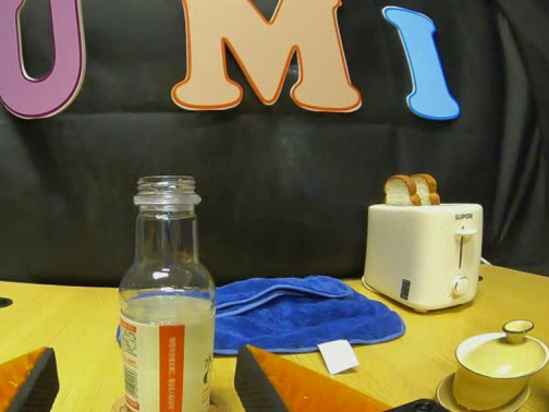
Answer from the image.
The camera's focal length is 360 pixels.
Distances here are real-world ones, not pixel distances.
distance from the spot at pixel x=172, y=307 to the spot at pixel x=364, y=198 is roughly 20 in
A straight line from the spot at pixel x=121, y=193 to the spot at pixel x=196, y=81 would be 10 in long.
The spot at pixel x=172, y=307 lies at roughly 7 in from the camera.
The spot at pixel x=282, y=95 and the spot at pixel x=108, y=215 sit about 15 in from each other.
